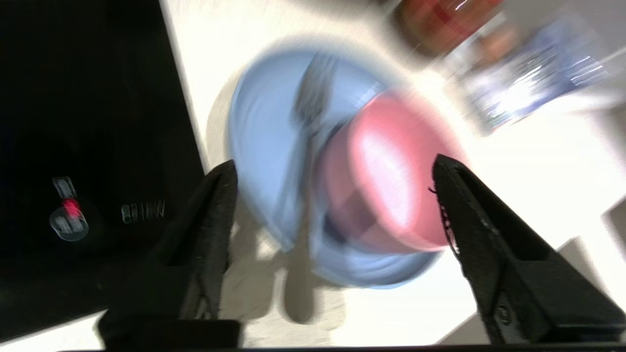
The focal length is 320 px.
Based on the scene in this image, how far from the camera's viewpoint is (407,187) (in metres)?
0.28

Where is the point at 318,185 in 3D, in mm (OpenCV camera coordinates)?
(4, 4, 243)

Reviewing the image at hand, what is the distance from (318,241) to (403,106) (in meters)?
0.13

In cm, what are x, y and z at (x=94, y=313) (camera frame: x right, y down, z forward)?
(-10.6, 6.5, 15.4)

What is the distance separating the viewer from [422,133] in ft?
0.88

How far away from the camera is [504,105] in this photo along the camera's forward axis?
1.304 ft

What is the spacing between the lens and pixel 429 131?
266 mm

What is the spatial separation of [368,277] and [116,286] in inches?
6.08

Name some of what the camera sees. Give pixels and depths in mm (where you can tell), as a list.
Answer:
- black cooktop [73,147]
- blurred grey fork [313,92]
- bowl [396,171]: 279 mm

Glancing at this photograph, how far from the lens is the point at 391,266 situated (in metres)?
0.24

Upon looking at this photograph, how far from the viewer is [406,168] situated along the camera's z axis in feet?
0.92

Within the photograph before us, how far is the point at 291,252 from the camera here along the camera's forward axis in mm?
204

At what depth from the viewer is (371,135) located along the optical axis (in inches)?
10.89
